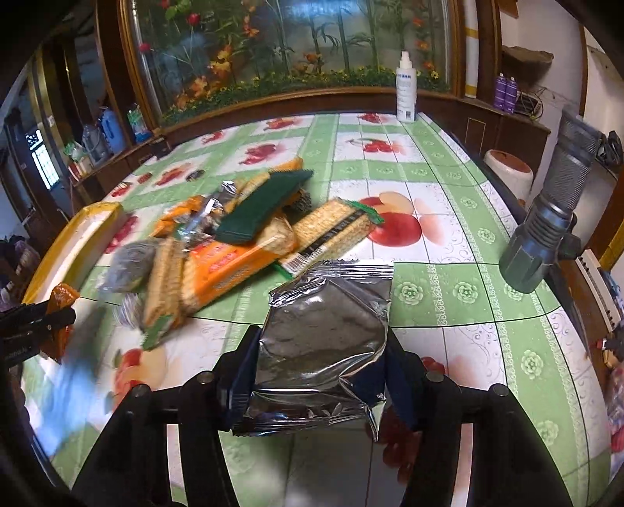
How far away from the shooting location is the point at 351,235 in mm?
196

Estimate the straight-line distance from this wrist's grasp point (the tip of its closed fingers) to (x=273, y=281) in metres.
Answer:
0.08

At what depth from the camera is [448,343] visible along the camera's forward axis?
0.14 m

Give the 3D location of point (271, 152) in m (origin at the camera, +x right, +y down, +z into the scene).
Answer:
(-0.082, -0.205, 0.382)

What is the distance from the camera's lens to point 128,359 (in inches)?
6.06

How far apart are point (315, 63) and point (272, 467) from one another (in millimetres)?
1413

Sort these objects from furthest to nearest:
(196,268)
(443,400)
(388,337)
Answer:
1. (196,268)
2. (388,337)
3. (443,400)

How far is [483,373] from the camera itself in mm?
122

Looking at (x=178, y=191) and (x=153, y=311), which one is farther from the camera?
(x=178, y=191)

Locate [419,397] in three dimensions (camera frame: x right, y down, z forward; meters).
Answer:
(0.033, 0.042, 0.066)

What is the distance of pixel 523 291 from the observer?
150mm

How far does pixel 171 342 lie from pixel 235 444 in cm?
9.9

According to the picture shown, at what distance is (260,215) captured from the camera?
17.4 cm

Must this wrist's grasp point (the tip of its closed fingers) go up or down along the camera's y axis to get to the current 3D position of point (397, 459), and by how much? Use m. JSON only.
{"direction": "down", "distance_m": 0.071}

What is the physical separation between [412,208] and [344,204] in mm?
79

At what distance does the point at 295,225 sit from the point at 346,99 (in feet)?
3.71

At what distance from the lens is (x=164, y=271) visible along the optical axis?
0.17 meters

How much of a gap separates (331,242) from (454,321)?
11.1 centimetres

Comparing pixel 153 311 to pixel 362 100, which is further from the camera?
pixel 362 100

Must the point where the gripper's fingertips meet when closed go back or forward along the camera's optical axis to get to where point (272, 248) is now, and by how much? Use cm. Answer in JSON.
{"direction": "forward", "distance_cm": 4.1}

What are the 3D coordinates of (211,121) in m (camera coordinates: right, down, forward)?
(-0.596, -0.824, 1.064)

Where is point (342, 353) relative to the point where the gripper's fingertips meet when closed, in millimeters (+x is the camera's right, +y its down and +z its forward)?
(9, -1, -33)

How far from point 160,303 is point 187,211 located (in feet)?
0.45

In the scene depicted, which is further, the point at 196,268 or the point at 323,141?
the point at 323,141

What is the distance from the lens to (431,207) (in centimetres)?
23.5

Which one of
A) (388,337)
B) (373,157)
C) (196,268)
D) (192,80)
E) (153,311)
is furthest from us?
(192,80)

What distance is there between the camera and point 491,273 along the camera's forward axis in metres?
0.17
